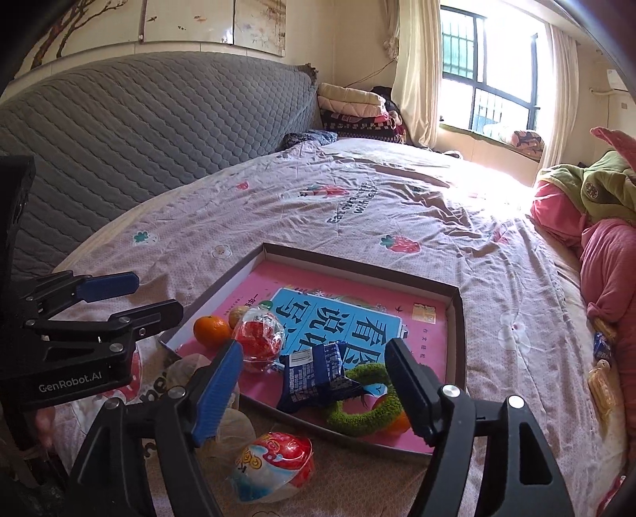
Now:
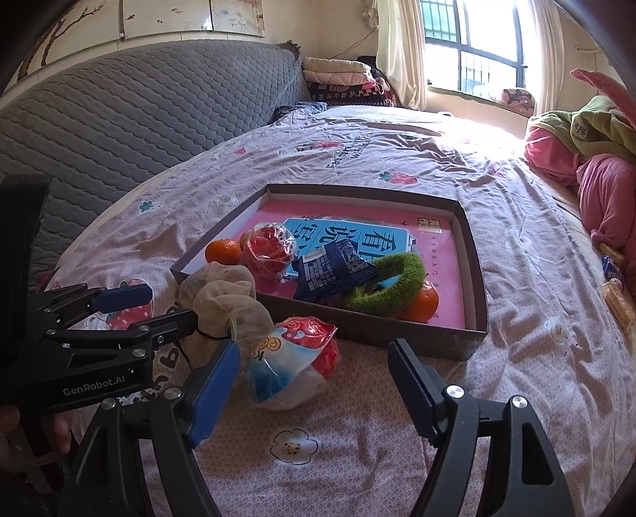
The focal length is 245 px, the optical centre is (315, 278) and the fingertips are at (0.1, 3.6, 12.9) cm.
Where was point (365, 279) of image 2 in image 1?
[347, 395]
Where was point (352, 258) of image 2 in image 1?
[337, 377]
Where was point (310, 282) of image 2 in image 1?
[293, 395]
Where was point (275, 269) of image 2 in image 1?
[261, 365]
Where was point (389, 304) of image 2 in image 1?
[365, 430]
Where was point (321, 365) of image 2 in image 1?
[296, 481]
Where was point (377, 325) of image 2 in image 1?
[353, 442]
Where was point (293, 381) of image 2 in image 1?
[271, 493]
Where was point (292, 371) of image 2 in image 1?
[271, 487]
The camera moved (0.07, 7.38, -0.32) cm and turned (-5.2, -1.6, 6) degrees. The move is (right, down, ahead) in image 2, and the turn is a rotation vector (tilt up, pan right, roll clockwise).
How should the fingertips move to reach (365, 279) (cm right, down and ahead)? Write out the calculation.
Match in image 1: (347, 395)
Lens distortion: too large to triangulate
Estimated depth: about 19.0 cm
Right of the camera = (x - centre x) * depth / focal length = (365 - 315) * 19.0 / 245 = 3.9 cm
Down from the camera = (y - centre y) * depth / focal length = (279 - 278) * 19.0 / 245 = 0.1 cm
From the fingertips = (right, down, depth) - fingertips = (3.9, 0.1, 19.0) - (0.1, 3.6, 12.9) = (3.8, -3.5, 6.1) cm
Between the fingers? no
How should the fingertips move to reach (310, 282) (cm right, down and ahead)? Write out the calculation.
Match in image 1: (293, 395)
Lens distortion: too large to triangulate
Estimated depth: about 19.0 cm
Right of the camera = (x - centre x) * depth / focal length = (310 - 315) * 19.0 / 245 = -0.4 cm
Down from the camera = (y - centre y) * depth / focal length = (282 - 278) * 19.0 / 245 = 0.3 cm
From the fingertips = (right, down, depth) - fingertips = (-0.4, 0.3, 19.0) - (0.1, 3.6, 12.9) = (-0.5, -3.3, 6.1) cm
Between the fingers? no
